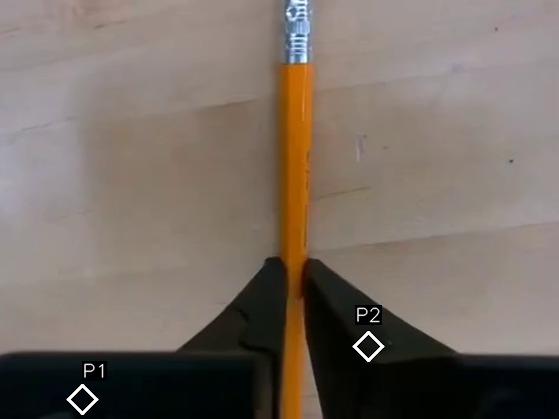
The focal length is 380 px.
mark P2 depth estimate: 6 cm
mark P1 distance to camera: 3 cm
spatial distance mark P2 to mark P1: 4 cm
